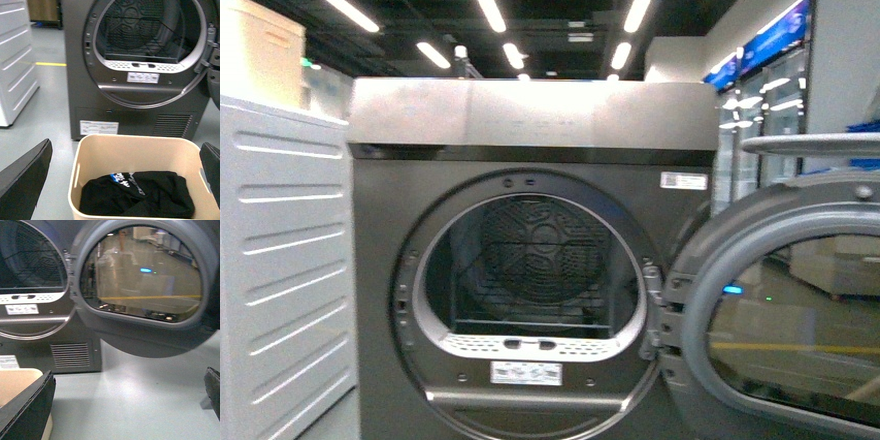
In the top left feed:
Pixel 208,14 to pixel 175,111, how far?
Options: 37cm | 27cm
37cm
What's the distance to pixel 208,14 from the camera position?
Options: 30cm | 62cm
62cm
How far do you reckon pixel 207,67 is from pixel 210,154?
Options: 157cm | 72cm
72cm
